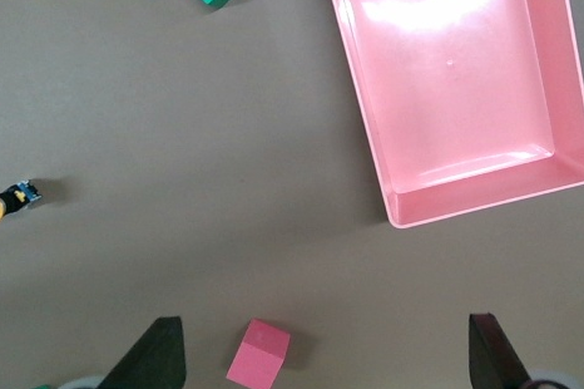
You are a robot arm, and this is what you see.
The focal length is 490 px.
The pink plastic bin at (451,5) vs the pink cube at (260,357): which one is larger in actual size? -> the pink plastic bin
Using the pink cube at (260,357) as the anchor, which vertical direction in the image is the pink plastic bin at (451,5)? Answer up or down. -> up
is the pink plastic bin at (451,5) left or right of the pink cube at (260,357) in this picture? -> right
